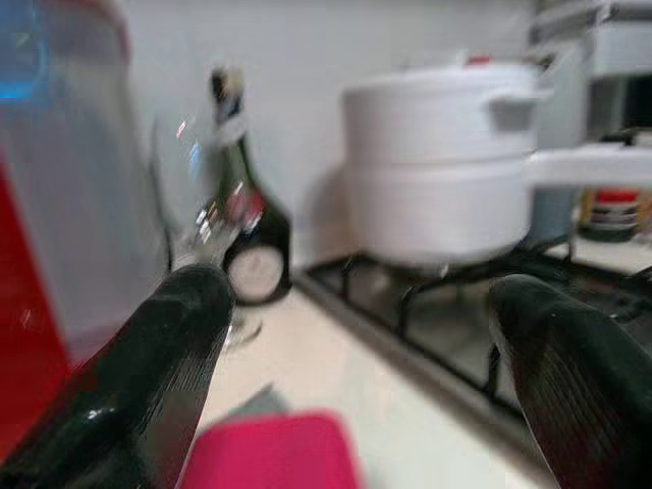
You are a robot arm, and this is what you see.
[request] Would you say point (x=605, y=58) or point (x=167, y=155) is farther from the camera?
[reply] point (x=605, y=58)
[request] Distance, point (x=169, y=107) to point (x=243, y=271)? I need it in inches.
[reply] 8.3
[request] I want to know how far point (x=325, y=317) is from the camera. I need it in inches.
[reply] 16.6
[request] How far off is point (x=243, y=271) from whoever took this picture? I need it in inches.
[reply] 16.9
[request] Give me the depth of point (x=53, y=39). I need it in inches.
[reply] 9.3
[request] Which of point (x=169, y=107) or point (x=204, y=282) is the shorter distance from the camera?
[reply] point (x=204, y=282)
